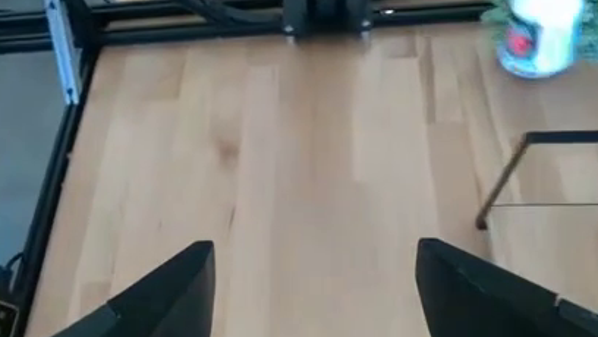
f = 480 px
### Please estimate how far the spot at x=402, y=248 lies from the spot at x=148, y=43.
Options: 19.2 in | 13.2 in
19.2 in

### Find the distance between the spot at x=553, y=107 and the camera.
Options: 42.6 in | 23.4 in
23.4 in

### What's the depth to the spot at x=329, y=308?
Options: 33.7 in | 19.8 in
19.8 in

